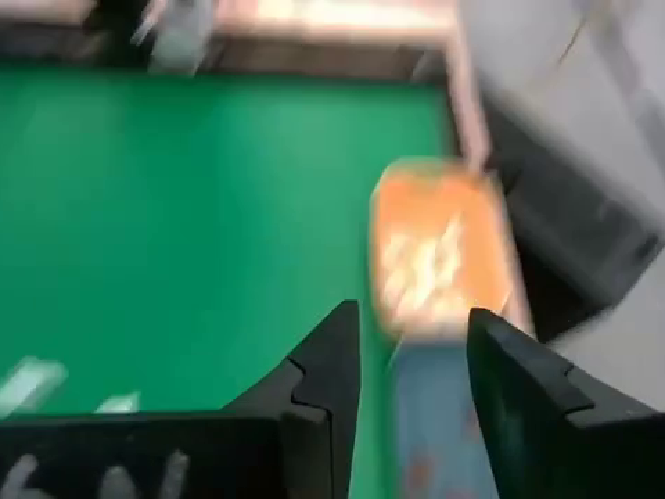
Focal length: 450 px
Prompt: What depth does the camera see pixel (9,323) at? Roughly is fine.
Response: Depth: 40 cm.

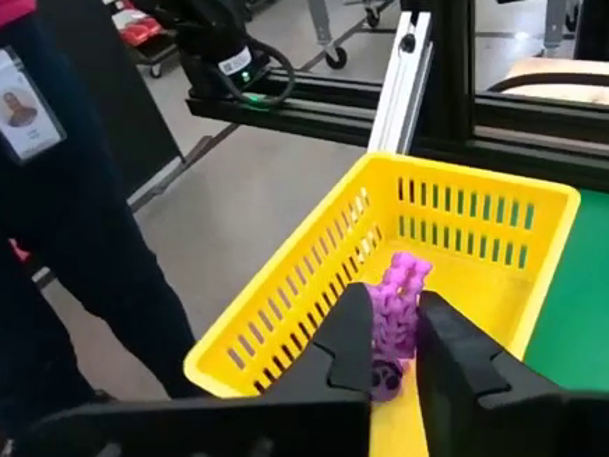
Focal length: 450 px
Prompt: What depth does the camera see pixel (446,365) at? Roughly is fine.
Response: Depth: 7 cm.

